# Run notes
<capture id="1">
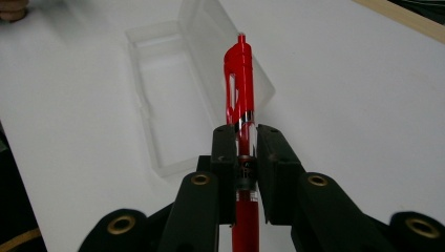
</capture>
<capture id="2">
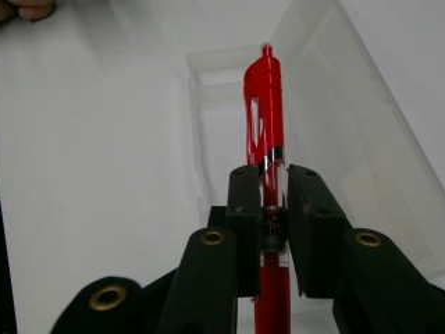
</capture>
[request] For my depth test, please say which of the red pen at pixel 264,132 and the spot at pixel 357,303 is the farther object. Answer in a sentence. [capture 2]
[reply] Ranking the red pen at pixel 264,132 and the spot at pixel 357,303 by depth, the farther comes out as the red pen at pixel 264,132.
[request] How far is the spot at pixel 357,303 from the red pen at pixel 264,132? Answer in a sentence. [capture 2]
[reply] Measured point to point, the spot at pixel 357,303 and the red pen at pixel 264,132 are 5.6 cm apart.
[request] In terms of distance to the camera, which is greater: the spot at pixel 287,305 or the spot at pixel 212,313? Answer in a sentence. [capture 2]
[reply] Of the spot at pixel 287,305 and the spot at pixel 212,313, the more remote from the camera is the spot at pixel 287,305.
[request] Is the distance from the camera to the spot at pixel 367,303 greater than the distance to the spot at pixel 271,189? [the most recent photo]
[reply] No
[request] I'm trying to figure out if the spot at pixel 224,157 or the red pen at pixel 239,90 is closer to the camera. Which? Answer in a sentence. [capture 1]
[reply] Comparing the spot at pixel 224,157 with the red pen at pixel 239,90, the nearer to the camera is the spot at pixel 224,157.
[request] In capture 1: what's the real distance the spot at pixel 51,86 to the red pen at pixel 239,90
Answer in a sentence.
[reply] The segment joining the spot at pixel 51,86 and the red pen at pixel 239,90 has a length of 28.2 cm.
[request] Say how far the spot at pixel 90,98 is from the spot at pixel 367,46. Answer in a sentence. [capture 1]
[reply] Measured point to point, the spot at pixel 90,98 and the spot at pixel 367,46 are 36.6 cm apart.
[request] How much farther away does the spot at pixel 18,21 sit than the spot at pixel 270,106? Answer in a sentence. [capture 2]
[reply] The additional distance from the camera to the spot at pixel 18,21, beyond the spot at pixel 270,106, is 24.0 cm.
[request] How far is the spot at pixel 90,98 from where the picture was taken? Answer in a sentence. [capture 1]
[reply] The estimated depth of the spot at pixel 90,98 from the camera is 26.6 cm.
